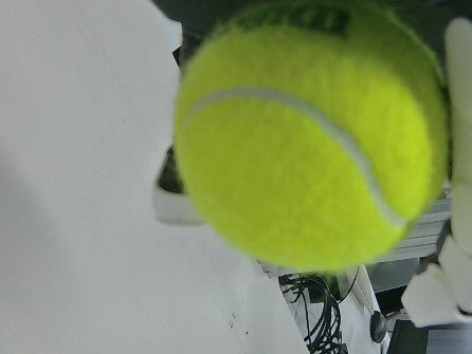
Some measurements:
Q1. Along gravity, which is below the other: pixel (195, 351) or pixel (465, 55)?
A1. pixel (195, 351)

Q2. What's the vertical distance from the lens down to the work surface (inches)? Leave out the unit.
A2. 11.6

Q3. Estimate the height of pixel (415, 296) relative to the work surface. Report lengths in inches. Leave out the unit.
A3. 10.8

